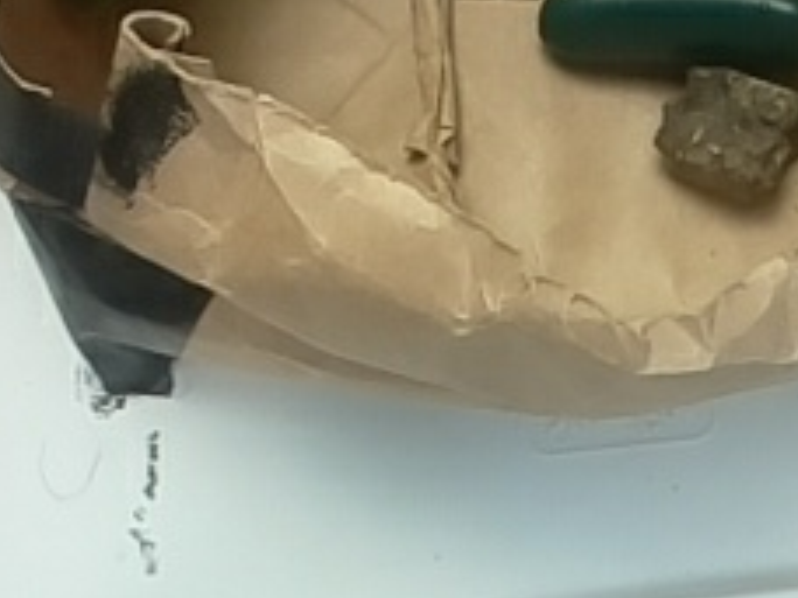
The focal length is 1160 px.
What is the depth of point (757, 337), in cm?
17.4
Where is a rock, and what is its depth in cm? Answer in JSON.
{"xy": [729, 138], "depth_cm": 28.0}
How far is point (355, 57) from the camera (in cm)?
30.2
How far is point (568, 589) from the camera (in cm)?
28.8
